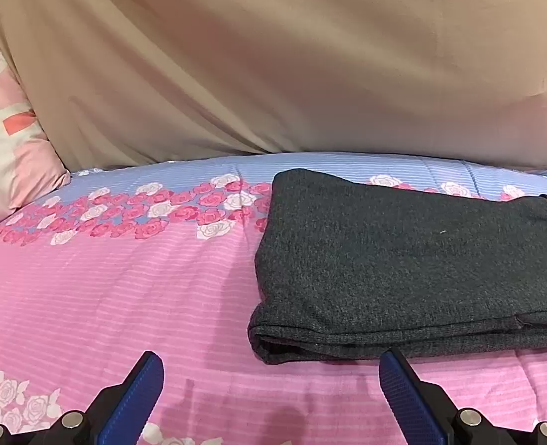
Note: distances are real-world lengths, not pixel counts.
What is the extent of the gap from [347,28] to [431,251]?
0.252 m

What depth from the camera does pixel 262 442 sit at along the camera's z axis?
0.127 metres

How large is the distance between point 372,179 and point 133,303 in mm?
309

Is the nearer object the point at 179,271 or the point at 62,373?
the point at 62,373

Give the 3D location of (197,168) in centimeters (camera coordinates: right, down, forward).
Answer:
(-11.3, -8.2, 44.6)

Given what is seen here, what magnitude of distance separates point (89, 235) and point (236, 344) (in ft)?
0.800

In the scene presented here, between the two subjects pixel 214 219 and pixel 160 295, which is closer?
pixel 160 295

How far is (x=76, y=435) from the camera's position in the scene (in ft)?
0.168

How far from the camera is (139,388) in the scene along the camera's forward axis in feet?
0.264

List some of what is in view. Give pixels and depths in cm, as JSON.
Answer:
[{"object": "beige draped sheet", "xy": [296, 48], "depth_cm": 31.7}]

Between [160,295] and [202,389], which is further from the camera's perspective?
[160,295]

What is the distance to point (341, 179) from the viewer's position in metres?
0.315

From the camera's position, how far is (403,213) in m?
0.257

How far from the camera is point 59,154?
497 millimetres

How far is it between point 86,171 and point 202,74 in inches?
12.41

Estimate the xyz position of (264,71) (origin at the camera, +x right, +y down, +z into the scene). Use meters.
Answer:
(-0.011, -0.191, 0.354)

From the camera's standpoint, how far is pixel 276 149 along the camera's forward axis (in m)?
0.459

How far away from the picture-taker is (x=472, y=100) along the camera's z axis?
1.020ft
